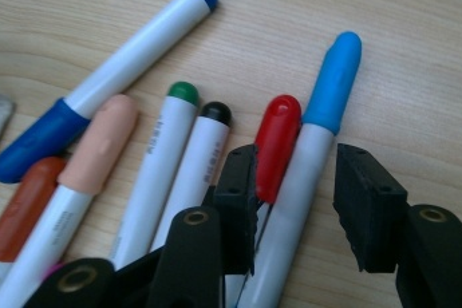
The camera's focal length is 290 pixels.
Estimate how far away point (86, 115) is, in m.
0.135
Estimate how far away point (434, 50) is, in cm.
13.9
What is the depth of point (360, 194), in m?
0.077
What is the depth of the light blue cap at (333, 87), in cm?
13.3
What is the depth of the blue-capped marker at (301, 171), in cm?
12.2
